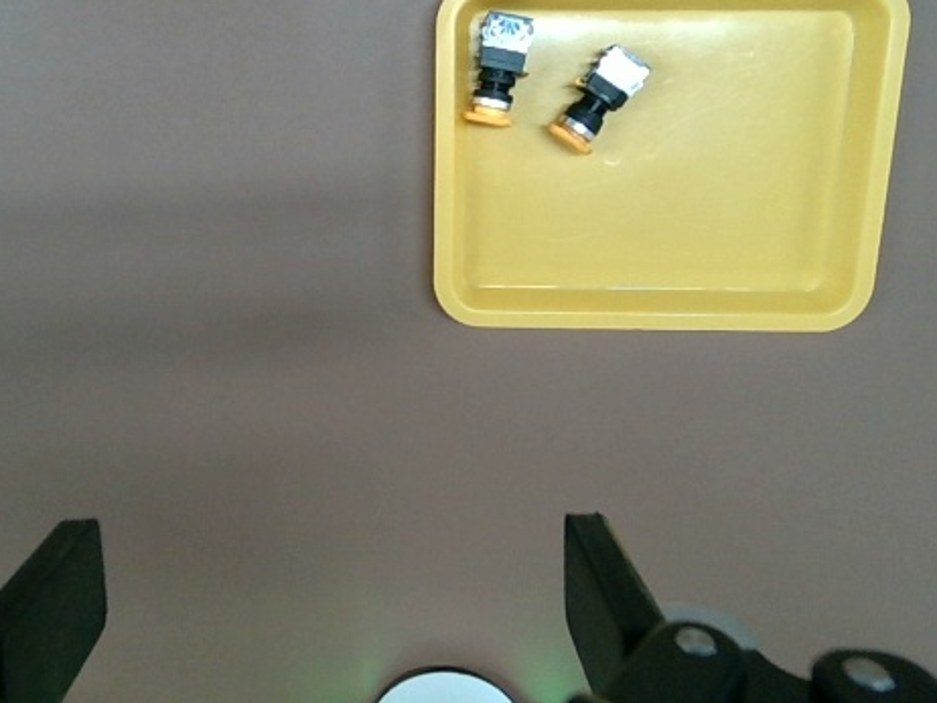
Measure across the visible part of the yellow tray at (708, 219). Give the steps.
Real size ~ 33.8 cm
Opposite edges: (433, 151), (893, 151)
Apparent size = 893 - 433 = 460 px
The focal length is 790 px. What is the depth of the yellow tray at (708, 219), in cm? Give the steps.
Depth = focal length * real size / apparent size = 790 * 33.8 / 460 = 58.0 cm
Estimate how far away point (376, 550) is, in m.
0.693
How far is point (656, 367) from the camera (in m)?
0.641
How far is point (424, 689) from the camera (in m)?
0.701
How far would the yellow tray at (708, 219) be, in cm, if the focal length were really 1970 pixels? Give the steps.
Depth = focal length * real size / apparent size = 1970 * 33.8 / 460 = 144.8 cm
